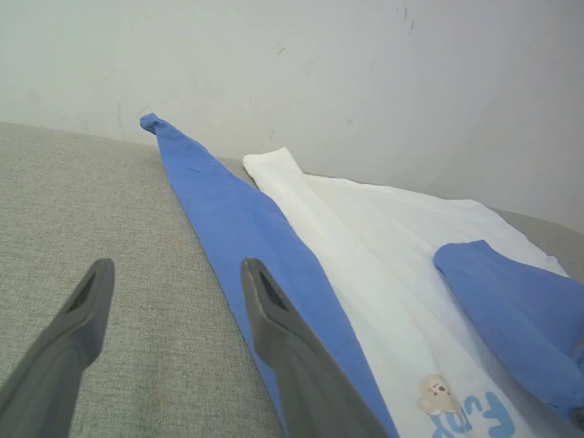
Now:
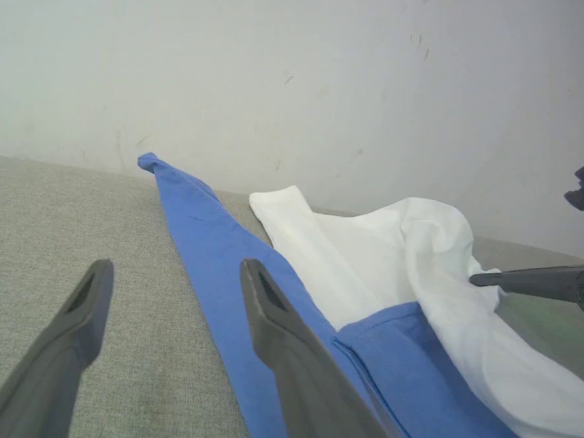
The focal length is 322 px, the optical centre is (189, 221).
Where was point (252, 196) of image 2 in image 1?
[245, 157]
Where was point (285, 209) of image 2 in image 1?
[277, 169]
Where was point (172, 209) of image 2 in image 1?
[171, 162]
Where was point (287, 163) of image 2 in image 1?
[280, 132]
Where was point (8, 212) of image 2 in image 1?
[22, 163]
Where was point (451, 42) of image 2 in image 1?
[434, 13]
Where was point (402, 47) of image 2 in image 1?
[388, 18]
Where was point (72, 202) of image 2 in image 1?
[80, 157]
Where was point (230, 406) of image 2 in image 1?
[220, 306]
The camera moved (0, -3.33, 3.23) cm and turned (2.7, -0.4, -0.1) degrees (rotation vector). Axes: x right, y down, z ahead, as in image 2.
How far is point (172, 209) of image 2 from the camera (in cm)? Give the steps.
Same point in image 1: (171, 162)
Lens distortion: small
Corrected for the turn = (171, 162) rotated by (-2.7, 0.4, 0.1) degrees = (173, 178)
Disparity in y = 178 - 209 = -31 px
Pixels from centre = 178 - 221 = -43 px
Depth = (focal length · move down - pixels from centre · move ahead) / disparity = (322 · (-3.33) - (-43) · 3.23) / (-31) = (-1072.26 - (-138.89)) / (-31) = -933.37 / (-31) = 30.1 cm
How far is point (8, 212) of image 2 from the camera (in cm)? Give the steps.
Same point in image 1: (22, 163)
Lens distortion: small
Corrected for the turn = (22, 163) rotated by (-2.7, 0.4, 0.1) degrees = (26, 178)
Disparity in y = 178 - 212 = -34 px
Pixels from centre = 178 - 221 = -43 px
Depth = (focal length · move down - pixels from centre · move ahead) / disparity = (322 · (-3.33) - (-43) · 3.23) / (-34) = (-1072.26 - (-138.89)) / (-34) = -933.37 / (-34) = 27.5 cm
